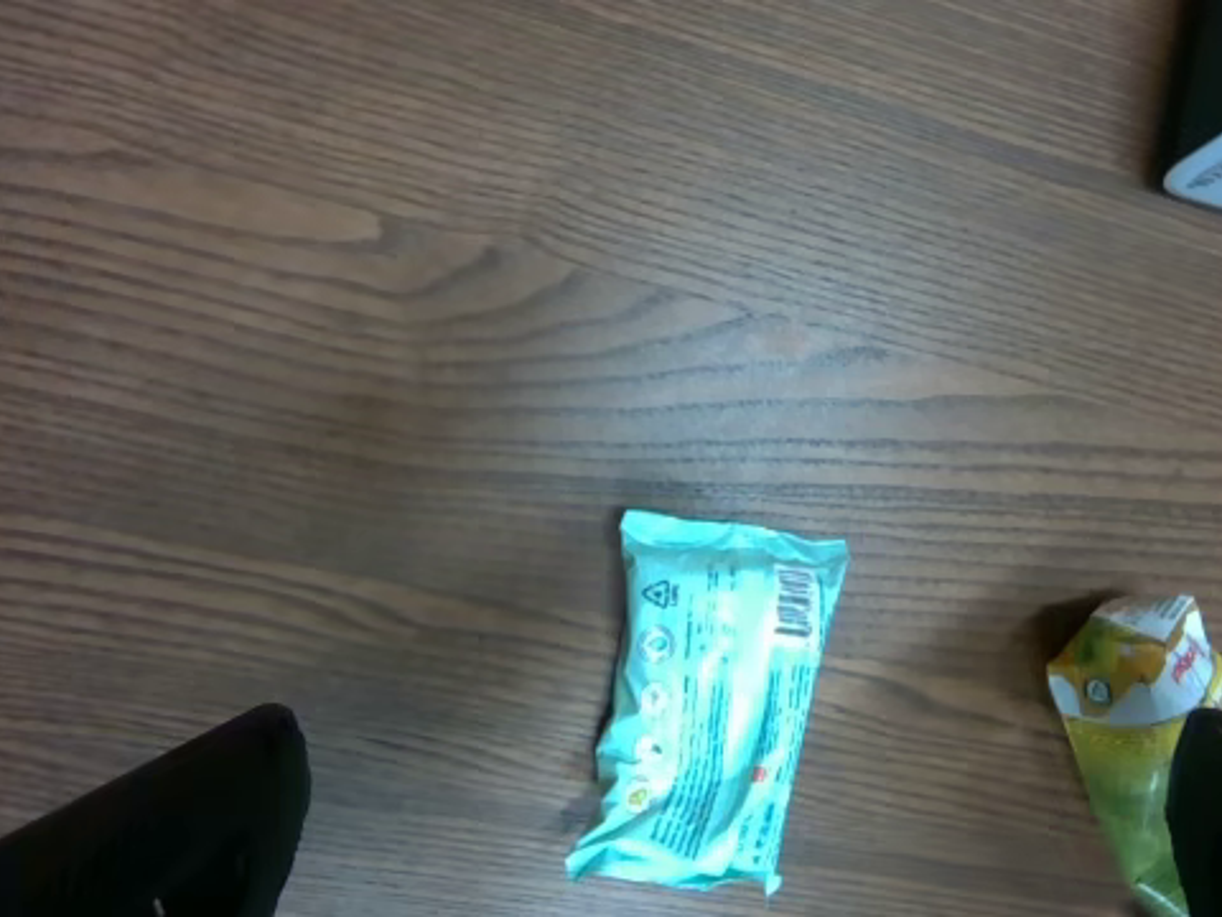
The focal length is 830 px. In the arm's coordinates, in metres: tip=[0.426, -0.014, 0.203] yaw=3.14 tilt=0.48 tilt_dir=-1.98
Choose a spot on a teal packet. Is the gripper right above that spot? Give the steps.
Teal packet: at (731, 584)
Going straight down, the gripper lands at: (607, 545)
Gap right in the picture ≈ 0.041 m
Gap up in the picture ≈ -0.011 m
Picture right, in the arm's axes = (cos(yaw), sin(yaw)) = (cos(3.14), sin(3.14)) = (-1.000, 0.002)
Picture up, in the arm's axes = (-sin(yaw), cos(yaw)) = (-0.002, -1.000)
Move = gap right × picture right + gap up × picture up = 0.041 × (-1.000, 0.002) + (-0.011) × (-0.002, -1.000) = (-0.041, 0.011) m
Goal = tip + move = (0.426, -0.014) + (-0.041, 0.011) = (0.385, -0.003) m
Distance to move = √((-0.041)² + 0.011²) = 0.042 m
Lined up (within 0.02 m)? 0.042 ≥ 0.02, so no
